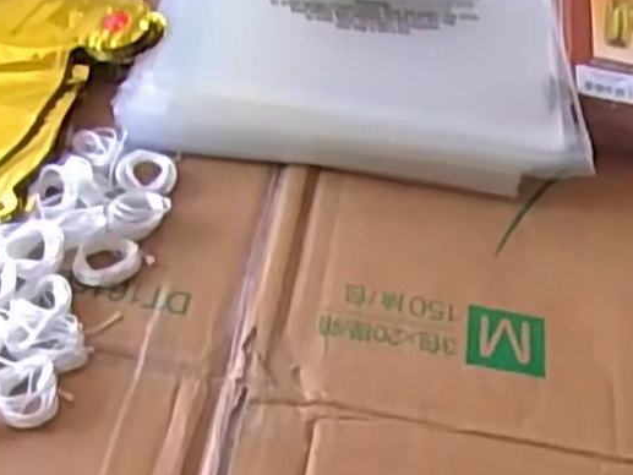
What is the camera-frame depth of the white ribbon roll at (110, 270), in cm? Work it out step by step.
Edge pixels: (71, 263), (142, 262)
Real size across the line of sight ≈ 3.2 cm
Size in the image = sqrt((142 - 71)^2 + (263 - 262)^2) = 71 px
Focal length ≈ 970 px
Depth = focal length * real size / size in the image = 970 * 3.2 / 71 = 43.7 cm
